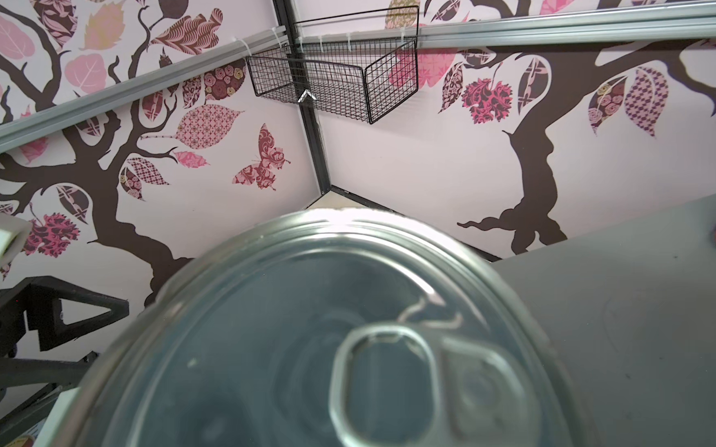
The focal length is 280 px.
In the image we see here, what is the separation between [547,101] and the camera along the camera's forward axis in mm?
452

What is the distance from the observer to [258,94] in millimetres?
650

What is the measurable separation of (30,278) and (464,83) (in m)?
0.647

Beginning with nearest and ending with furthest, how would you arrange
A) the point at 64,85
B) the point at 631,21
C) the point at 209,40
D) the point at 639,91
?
the point at 631,21, the point at 639,91, the point at 64,85, the point at 209,40

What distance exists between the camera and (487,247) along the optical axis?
2.215 feet

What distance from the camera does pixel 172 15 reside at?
48.8 centimetres

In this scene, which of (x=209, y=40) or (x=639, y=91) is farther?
(x=209, y=40)

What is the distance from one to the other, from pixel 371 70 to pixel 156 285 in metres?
0.704

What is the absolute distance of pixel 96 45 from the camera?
1.394 feet

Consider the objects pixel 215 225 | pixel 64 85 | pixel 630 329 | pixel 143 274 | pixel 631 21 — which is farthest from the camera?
pixel 215 225

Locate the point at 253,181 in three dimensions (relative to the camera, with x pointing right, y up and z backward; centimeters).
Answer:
(-30.2, 11.5, -75.6)

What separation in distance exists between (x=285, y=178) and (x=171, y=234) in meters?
0.342

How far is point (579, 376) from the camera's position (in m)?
0.147

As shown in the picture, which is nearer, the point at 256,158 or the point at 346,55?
the point at 346,55

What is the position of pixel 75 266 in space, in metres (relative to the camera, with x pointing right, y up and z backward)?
(-0.581, -0.083, -0.519)

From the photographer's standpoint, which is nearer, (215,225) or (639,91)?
(639,91)

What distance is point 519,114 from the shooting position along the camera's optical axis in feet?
1.602

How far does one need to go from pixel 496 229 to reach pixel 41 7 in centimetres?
90.2

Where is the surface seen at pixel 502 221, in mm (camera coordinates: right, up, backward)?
(307, 7, -620)

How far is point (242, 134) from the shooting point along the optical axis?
2.240 ft

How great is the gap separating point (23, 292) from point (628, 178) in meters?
0.754

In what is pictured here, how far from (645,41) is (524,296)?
15.55 inches

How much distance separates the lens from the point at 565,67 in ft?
1.361
